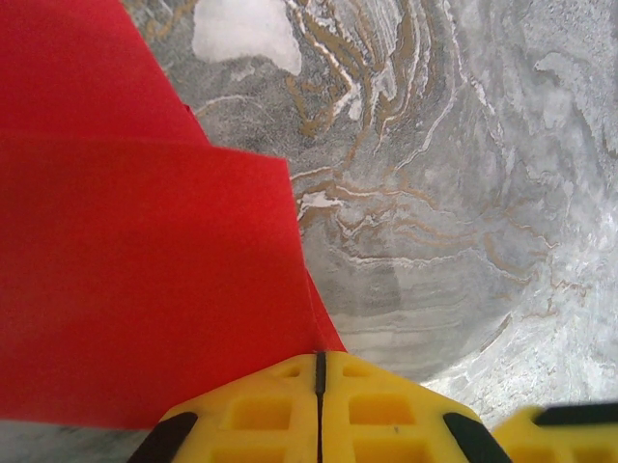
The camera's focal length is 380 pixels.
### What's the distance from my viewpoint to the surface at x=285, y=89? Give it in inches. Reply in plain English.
The camera is separated from the surface at x=285, y=89 by 2.9 in.

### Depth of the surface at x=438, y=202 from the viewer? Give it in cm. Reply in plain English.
The surface at x=438, y=202 has a depth from the camera of 11.1 cm.

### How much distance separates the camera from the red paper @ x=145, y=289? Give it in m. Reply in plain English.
Measured from the camera, the red paper @ x=145, y=289 is 0.062 m away.

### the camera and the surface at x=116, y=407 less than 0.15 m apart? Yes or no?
yes

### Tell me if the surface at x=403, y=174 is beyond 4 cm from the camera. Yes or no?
yes

